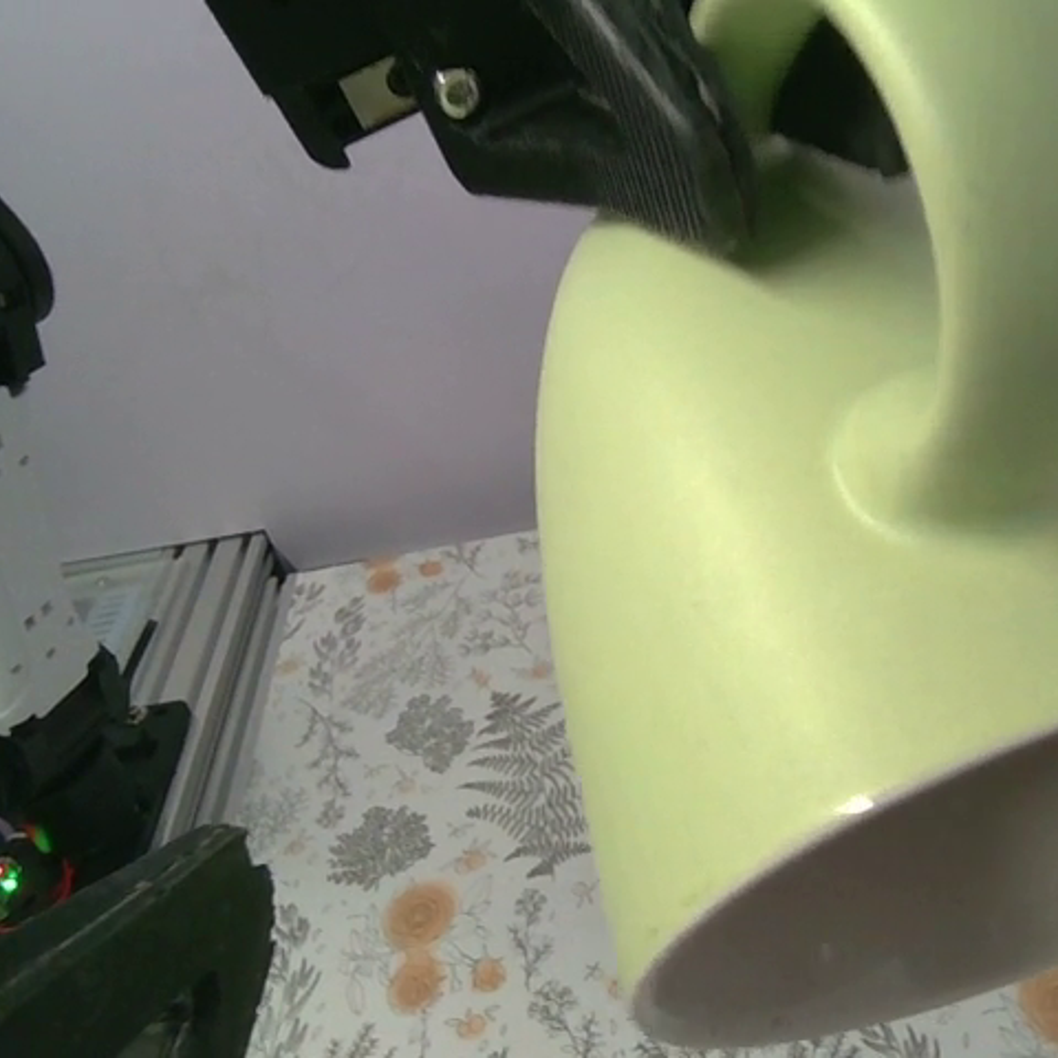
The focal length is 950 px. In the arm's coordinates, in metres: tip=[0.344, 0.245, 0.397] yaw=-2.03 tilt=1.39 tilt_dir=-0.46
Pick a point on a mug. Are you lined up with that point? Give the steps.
Mug: at (794, 574)
Spot straight below the gripper: (693, 874)
Gap right in the image ≈ 0.010 m
Gap up in the image ≈ 0.003 m
Image right, in the arm's axes = (cos(yaw), sin(yaw)) = (cos(-2.03), sin(-2.03)) = (-0.443, -0.896)
Image up, in the arm's axes = (-sin(yaw), cos(yaw)) = (0.896, -0.443)
Move = gap right · image right + gap up · image up = 0.010 · (-0.443, -0.896) + 0.003 · (0.896, -0.443) = (-0.002, -0.010) m
Goal = tip + move = (0.344, 0.245) + (-0.002, -0.010) = (0.342, 0.235) m
Distance to move = √((-0.002)² + (-0.010)²) = 0.010 m
Lined up (within 0.02 m)? 0.010 < 0.02, so yes
